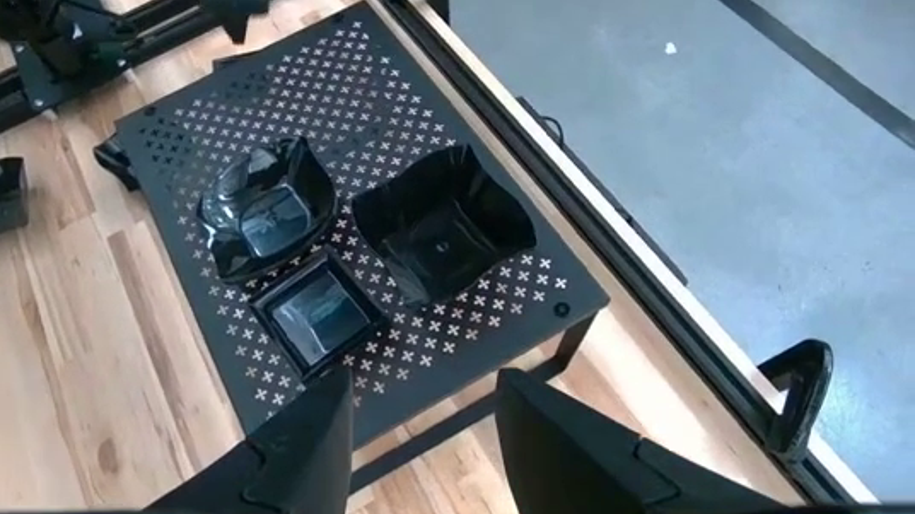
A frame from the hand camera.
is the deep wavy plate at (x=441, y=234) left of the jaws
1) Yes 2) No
2) No
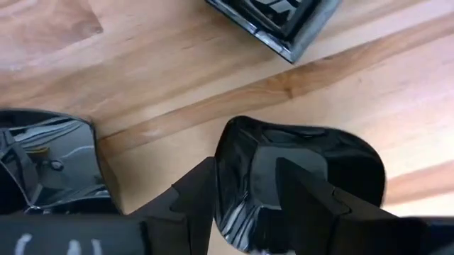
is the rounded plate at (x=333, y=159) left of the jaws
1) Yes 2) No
2) No
